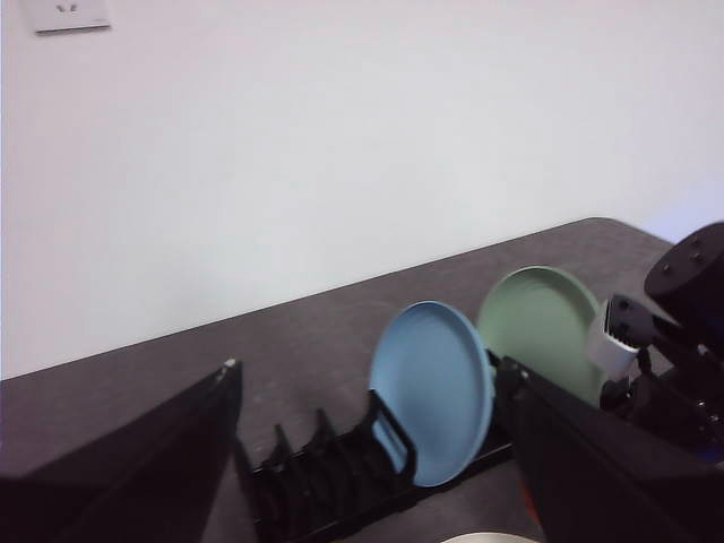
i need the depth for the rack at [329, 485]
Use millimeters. 567 mm, roughly.
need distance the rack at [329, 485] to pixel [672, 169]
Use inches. They're about 44.1 in apart.
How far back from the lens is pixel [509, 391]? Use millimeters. Depth: 123 mm.
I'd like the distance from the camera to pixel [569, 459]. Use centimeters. Its depth is about 9.6 cm.
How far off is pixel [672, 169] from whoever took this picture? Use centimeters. It's roughly 123.1 cm from the lens.
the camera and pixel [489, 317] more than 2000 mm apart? Nope
